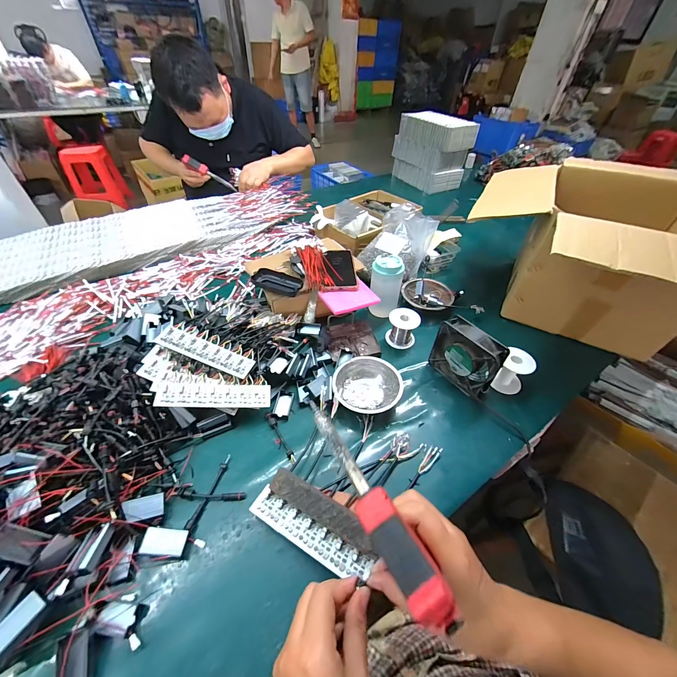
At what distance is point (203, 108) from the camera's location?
907mm

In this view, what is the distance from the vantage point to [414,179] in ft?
4.654

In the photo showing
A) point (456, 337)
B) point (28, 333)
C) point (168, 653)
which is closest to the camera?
point (168, 653)

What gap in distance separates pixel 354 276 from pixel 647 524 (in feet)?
2.688

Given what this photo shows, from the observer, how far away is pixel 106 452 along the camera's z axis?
0.420 m

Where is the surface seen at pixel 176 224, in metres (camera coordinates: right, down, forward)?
(-0.518, -0.364, 0.940)

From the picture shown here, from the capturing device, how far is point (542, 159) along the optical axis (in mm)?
1249

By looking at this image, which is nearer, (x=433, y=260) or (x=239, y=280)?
(x=239, y=280)

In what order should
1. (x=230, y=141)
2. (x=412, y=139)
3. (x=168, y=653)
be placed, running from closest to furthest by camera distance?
(x=168, y=653)
(x=230, y=141)
(x=412, y=139)

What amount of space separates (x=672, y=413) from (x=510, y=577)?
0.725m

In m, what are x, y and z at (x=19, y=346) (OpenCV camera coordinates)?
(-0.665, 0.016, 0.612)

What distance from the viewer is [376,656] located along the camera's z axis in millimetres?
356

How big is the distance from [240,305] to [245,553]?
17.31 inches

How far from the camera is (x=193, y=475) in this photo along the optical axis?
458 mm

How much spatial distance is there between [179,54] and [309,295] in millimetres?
832

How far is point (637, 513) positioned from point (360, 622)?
754mm

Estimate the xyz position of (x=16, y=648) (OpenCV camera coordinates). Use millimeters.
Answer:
(-336, 323, 306)

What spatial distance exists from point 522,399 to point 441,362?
165 millimetres

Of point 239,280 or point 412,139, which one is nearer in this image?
point 239,280

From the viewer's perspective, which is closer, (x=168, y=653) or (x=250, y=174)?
(x=168, y=653)

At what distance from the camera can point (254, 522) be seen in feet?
1.367

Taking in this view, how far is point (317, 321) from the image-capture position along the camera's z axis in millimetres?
694

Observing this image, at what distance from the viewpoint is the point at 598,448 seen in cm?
72.0
